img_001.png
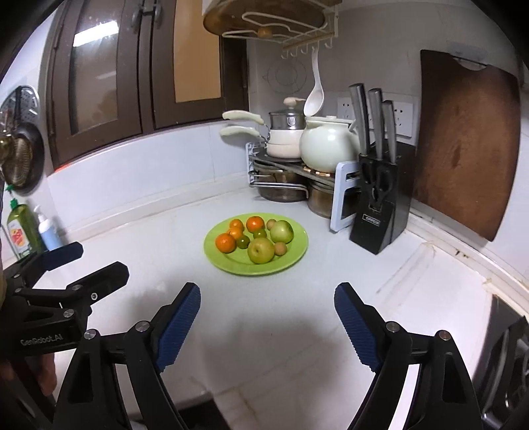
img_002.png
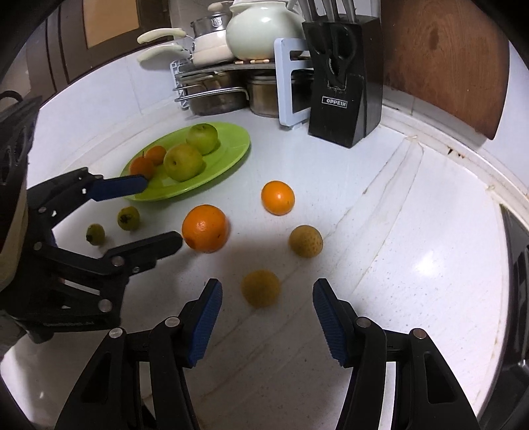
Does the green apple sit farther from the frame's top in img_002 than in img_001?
No.
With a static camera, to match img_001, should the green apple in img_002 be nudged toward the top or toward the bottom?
Toward the bottom.
